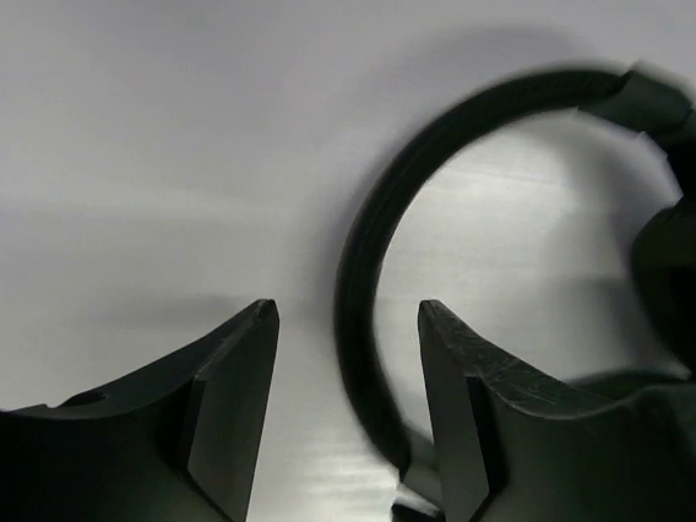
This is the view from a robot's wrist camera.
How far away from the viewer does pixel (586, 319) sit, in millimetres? 193 millimetres.
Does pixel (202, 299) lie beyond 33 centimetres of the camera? No.
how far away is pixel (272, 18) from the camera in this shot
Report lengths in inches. 7 inches.
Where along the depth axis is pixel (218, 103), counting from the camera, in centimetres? 17 centimetres.
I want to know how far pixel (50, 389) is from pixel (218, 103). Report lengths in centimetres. 12 centimetres.
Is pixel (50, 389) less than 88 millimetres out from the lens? No.
